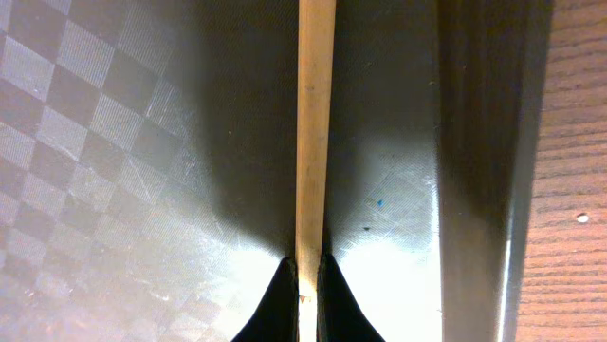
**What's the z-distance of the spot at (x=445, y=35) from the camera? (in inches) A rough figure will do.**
3in.

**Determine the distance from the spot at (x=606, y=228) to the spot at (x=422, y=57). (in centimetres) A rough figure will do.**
7cm.

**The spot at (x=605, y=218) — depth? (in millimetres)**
85mm.

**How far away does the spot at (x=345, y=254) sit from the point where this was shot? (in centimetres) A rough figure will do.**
10cm.

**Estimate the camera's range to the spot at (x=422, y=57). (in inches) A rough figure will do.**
3in.

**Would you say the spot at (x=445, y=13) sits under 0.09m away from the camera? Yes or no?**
Yes.

